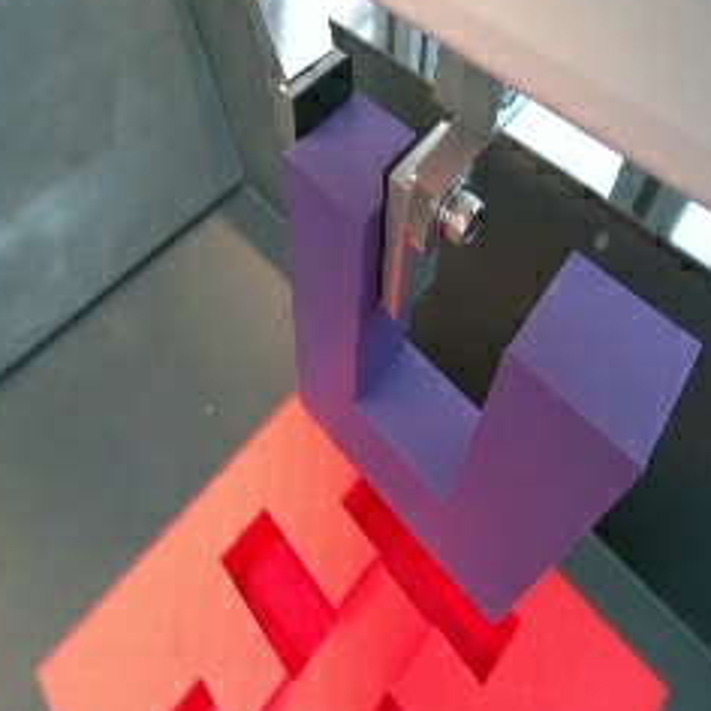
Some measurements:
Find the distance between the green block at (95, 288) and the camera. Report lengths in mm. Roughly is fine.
Not found
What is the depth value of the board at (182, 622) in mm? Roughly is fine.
254 millimeters
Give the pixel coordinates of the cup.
No cup visible
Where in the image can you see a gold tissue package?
Can't see any gold tissue package
